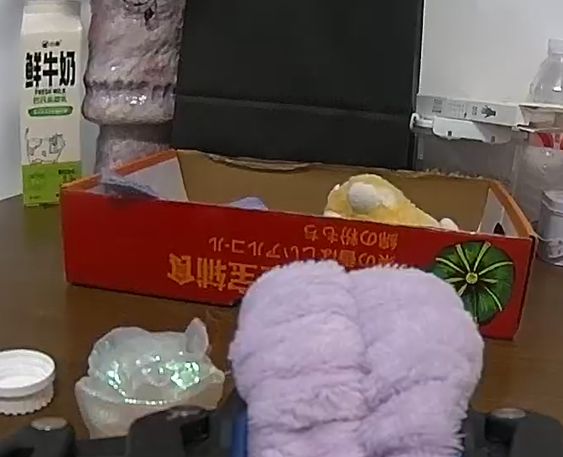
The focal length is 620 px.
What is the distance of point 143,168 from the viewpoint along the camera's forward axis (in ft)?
1.86

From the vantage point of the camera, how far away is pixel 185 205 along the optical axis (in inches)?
16.27

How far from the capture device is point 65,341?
0.36m

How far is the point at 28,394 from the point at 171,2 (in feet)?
1.67

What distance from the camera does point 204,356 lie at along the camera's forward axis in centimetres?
23.9

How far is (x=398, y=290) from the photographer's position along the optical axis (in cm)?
12.9

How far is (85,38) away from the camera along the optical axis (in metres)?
0.69

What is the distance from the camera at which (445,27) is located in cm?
68.4

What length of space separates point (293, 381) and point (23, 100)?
64.7 centimetres

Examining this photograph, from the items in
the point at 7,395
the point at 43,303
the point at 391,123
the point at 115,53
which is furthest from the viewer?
the point at 115,53

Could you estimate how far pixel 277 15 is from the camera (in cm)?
62.5

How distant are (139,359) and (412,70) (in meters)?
0.45

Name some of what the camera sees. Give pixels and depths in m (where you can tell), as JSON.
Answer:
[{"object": "purple plush cloth", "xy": [357, 388], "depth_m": 0.109}, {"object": "red cardboard box", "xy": [149, 245], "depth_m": 0.428}, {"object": "clear iridescent wrapper", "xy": [148, 376]}, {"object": "yellow plush toy", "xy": [383, 204], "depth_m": 0.420}, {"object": "white bottle cap", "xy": [16, 381], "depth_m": 0.277}, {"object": "milk carton", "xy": [51, 103], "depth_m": 0.671}]

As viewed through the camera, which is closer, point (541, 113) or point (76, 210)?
point (76, 210)

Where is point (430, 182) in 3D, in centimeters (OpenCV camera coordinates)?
(14.6, -4.6, 60.1)

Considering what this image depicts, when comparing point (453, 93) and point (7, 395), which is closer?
point (7, 395)

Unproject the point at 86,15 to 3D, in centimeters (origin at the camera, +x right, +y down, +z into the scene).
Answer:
(-25.7, -27.3, 74.7)

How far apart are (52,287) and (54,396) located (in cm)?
16.2
